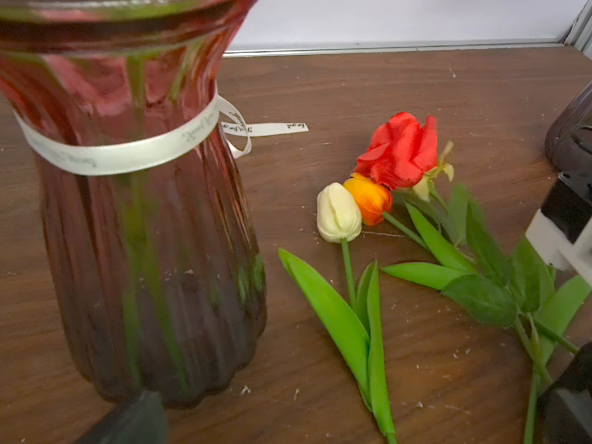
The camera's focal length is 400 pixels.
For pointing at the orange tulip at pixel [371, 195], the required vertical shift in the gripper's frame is down.
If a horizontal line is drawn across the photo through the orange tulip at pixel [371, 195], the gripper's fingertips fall below it.
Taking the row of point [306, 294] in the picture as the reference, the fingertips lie below it.
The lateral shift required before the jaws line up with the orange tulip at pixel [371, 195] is 17 millimeters to the right.
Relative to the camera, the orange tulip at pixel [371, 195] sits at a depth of 324 millimeters.
